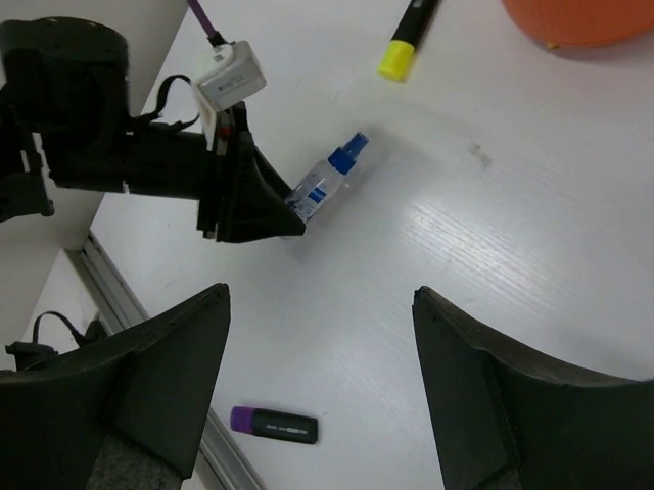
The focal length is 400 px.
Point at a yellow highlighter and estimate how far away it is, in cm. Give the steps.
Pixel: (410, 33)
Edges: (396, 31), (420, 42)
Apparent span = sqrt((420 - 396)^2 + (42 - 31)^2) = 26 px
Physical span: about 2.6 cm
Distance = focal length * physical span / apparent span = 400 * 2.6 / 26 = 40.0 cm
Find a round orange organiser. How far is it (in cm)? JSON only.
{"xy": [562, 22], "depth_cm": 28.4}
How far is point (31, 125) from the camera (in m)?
0.257
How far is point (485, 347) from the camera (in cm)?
8.7
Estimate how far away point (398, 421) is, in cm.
34.1
